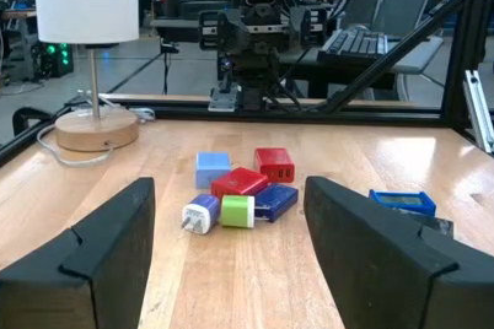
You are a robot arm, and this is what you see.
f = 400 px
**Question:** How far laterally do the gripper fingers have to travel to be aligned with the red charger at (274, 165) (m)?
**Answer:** right by 0.09 m

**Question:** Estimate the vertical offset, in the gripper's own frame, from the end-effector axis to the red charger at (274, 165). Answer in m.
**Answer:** down by 0.17 m

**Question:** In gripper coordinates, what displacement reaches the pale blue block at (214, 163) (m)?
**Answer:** right by 0.02 m / down by 0.17 m / forward by 0.37 m

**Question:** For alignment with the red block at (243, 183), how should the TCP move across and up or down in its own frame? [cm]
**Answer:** right by 5 cm / down by 17 cm

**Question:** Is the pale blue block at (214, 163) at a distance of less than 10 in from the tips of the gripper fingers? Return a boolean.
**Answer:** false

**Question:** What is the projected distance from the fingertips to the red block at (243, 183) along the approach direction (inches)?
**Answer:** 12 in

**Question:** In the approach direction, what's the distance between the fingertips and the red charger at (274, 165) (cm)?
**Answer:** 36 cm

